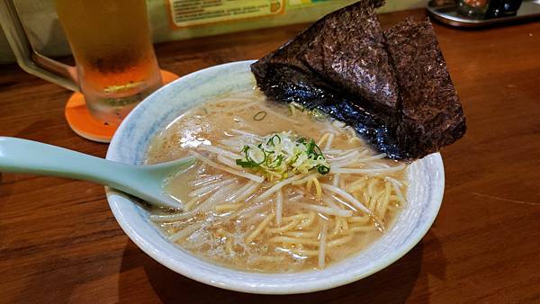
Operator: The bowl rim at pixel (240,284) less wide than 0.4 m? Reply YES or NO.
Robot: YES
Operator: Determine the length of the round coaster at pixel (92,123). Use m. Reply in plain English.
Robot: My estimate is 0.102 m.
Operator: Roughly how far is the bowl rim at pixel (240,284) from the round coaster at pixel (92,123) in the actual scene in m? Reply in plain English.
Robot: Roughly 0.261 m in a straight line.
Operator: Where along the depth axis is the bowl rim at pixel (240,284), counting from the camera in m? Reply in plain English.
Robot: About 0.336 m from the camera.
